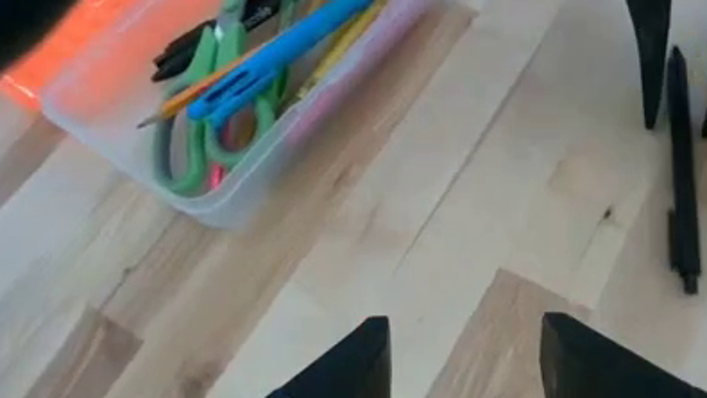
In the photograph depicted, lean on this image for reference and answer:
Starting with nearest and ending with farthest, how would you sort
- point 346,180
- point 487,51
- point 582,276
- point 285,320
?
1. point 582,276
2. point 285,320
3. point 346,180
4. point 487,51

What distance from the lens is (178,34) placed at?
376 mm

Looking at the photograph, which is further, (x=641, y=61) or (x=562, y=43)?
(x=562, y=43)

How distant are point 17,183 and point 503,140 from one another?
0.910ft

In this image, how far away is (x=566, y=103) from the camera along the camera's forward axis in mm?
308

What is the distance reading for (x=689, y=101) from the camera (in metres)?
0.293

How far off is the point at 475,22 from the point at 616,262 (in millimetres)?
172

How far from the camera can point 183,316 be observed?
29.0 centimetres

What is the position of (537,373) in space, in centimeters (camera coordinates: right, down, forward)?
(8.0, 7.6, 24.0)

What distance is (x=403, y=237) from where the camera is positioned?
28.7cm

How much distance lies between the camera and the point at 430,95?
0.329 metres

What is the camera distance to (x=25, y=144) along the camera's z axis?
1.216 feet

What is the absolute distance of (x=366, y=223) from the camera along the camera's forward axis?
0.296 m

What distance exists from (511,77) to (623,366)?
0.883ft

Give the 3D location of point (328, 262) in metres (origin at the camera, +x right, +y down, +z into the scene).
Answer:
(-0.012, 0.032, 0.289)

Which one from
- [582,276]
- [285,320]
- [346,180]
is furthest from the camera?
[346,180]

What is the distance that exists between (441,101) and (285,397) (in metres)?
0.272

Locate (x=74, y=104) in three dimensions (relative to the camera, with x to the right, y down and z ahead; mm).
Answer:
(-153, -51, 343)

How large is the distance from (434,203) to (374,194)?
0.031 metres

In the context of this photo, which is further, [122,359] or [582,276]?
[122,359]

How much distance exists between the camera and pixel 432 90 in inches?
13.03

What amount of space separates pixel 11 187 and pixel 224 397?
19.0 centimetres

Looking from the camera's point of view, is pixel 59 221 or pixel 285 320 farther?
pixel 59 221
